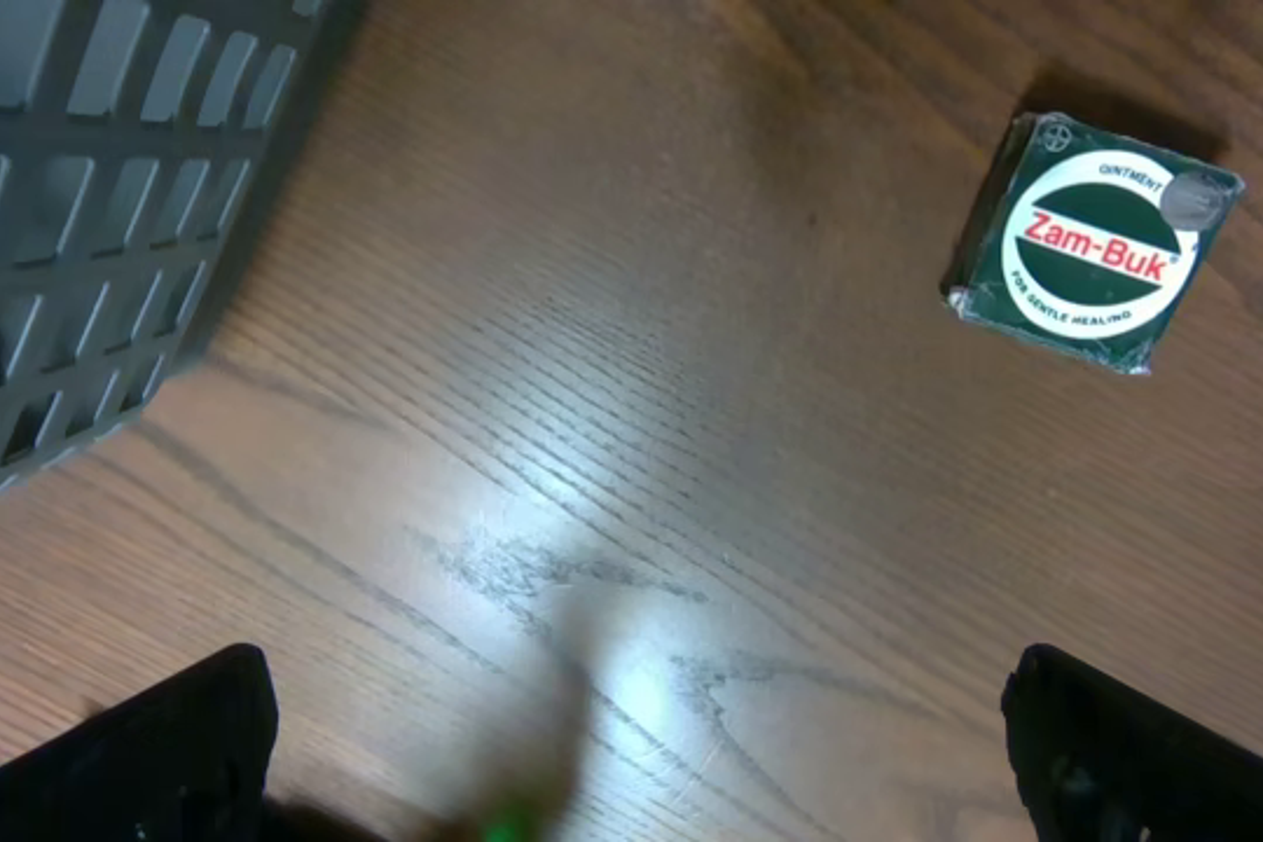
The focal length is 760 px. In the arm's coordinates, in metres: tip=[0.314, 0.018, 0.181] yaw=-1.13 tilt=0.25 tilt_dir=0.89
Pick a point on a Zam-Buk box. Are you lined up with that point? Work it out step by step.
Zam-Buk box: at (1095, 242)
Going straight down, the gripper lands at: (687, 393)
Error right in the picture ≈ 0.123 m
Error up in the picture ≈ 0.057 m
Picture right, in the arm's axes = (cos(yaw), sin(yaw)) = (cos(-1.13), sin(-1.13)) = (0.427, -0.904)
Picture up, in the arm's axes = (-sin(yaw), cos(yaw)) = (0.904, 0.427)
Move = error right × picture right + error up × picture up = 0.123 × (0.427, -0.904) + 0.057 × (0.904, 0.427) = (0.104, -0.087) m
Target = tip + move = (0.314, 0.018) + (0.104, -0.087) = (0.418, -0.069) m
Distance to move = √(0.104² + (-0.087)²) = 0.136 m
Lined up (within 0.02 m)? 0.136 ≥ 0.02, so no
